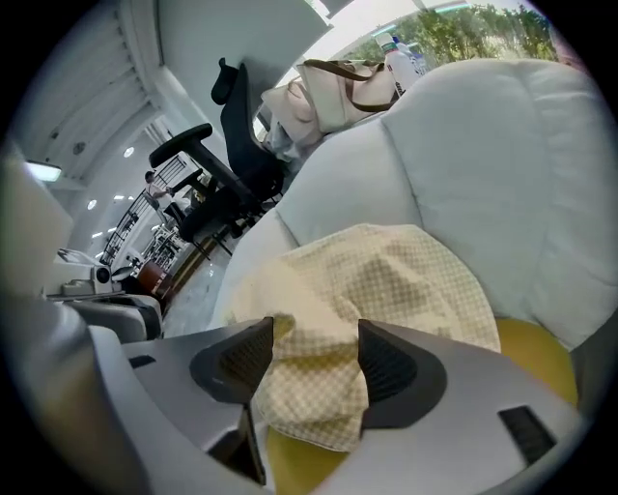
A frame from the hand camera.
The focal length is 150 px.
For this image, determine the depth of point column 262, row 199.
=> Around 0.709 meters.
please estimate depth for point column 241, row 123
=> Around 0.541 meters.
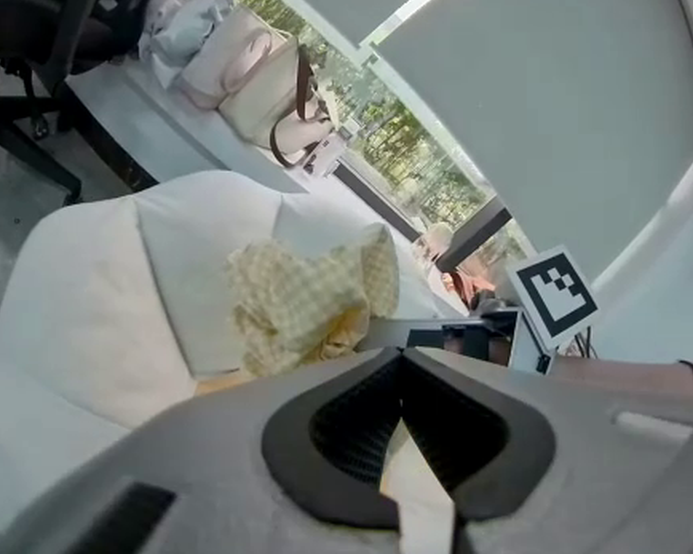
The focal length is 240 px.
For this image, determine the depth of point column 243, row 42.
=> Around 0.370 meters.
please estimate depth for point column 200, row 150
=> Around 0.573 meters.
